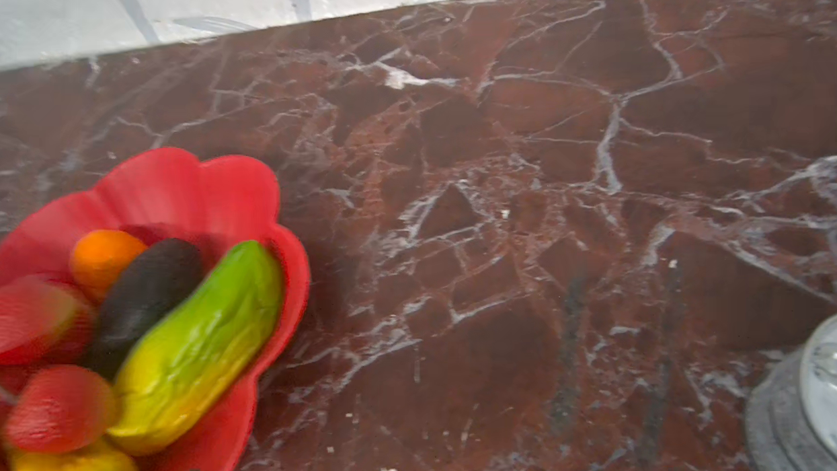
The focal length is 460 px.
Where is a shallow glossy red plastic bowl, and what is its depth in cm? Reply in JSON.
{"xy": [212, 202], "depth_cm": 32.3}
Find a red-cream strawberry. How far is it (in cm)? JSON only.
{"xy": [33, 319], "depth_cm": 23.5}
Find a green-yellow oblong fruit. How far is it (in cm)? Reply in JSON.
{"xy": [194, 353], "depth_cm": 24.8}
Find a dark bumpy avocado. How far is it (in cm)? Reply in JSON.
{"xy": [163, 274], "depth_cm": 28.9}
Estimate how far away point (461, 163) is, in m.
0.33
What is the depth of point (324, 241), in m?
0.32
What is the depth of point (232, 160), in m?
0.31
